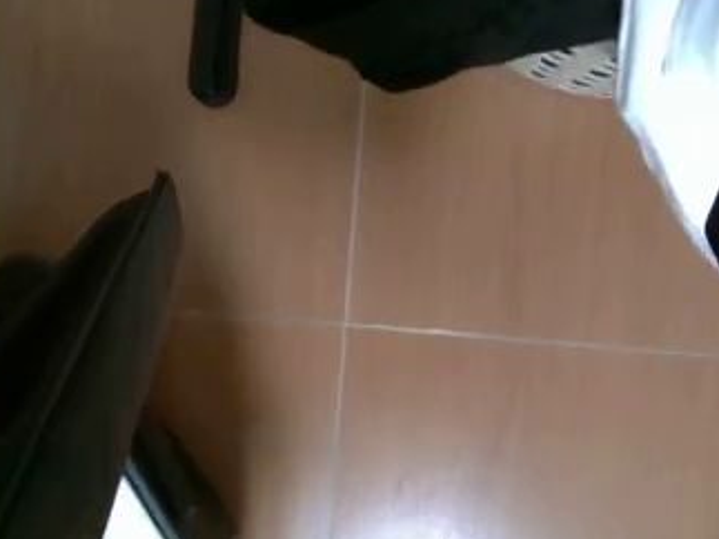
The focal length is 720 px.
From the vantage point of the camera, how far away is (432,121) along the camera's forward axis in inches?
26.58

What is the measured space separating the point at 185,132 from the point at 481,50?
41.7cm

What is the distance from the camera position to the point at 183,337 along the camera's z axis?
71.2 centimetres

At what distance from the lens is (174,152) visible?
2.297 feet

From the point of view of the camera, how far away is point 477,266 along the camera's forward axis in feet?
2.227

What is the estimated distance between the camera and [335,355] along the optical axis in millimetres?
696

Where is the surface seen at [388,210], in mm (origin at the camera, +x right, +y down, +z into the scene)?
(28, -56, 683)

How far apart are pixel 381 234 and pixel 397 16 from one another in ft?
1.203

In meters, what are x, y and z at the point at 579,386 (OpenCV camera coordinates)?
(0.208, 0.110, 0.679)

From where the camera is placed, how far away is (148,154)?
703mm

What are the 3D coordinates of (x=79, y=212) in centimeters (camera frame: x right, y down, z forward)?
(-27.1, -5.6, 71.3)

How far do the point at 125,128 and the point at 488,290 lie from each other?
0.380 m

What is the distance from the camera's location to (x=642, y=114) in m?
0.336

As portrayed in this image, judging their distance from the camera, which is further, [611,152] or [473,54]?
[611,152]

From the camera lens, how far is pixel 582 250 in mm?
669

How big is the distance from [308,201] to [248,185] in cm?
6.0

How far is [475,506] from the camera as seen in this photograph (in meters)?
0.690

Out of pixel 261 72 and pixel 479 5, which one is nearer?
pixel 479 5

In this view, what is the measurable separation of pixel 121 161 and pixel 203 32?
14.8 centimetres

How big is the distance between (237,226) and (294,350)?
0.430ft
